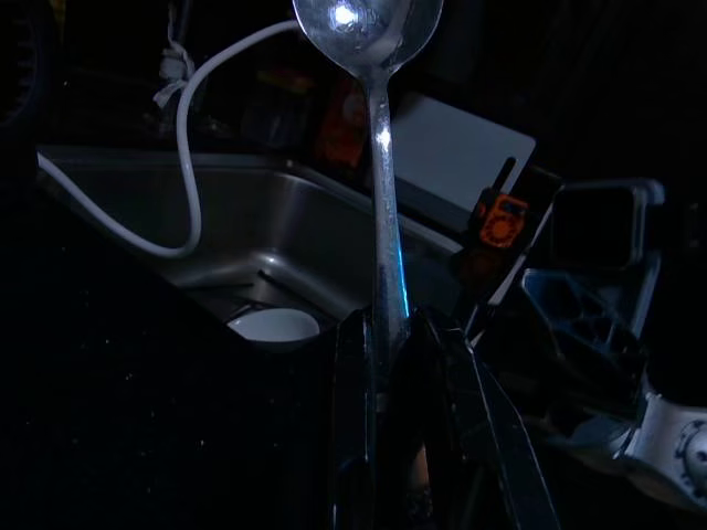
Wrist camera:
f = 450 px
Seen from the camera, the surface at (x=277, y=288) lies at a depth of 816 millimeters.
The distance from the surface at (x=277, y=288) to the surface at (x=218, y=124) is 300 millimeters.
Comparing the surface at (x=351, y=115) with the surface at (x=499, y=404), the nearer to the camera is the surface at (x=499, y=404).
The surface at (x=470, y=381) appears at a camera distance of 75 millimeters.
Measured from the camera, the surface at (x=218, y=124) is 749 millimeters away.
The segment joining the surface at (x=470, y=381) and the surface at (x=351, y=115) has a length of 848 millimeters.
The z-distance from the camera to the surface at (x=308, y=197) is 838 millimeters.
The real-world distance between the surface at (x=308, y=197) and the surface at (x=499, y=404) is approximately 786 millimeters.
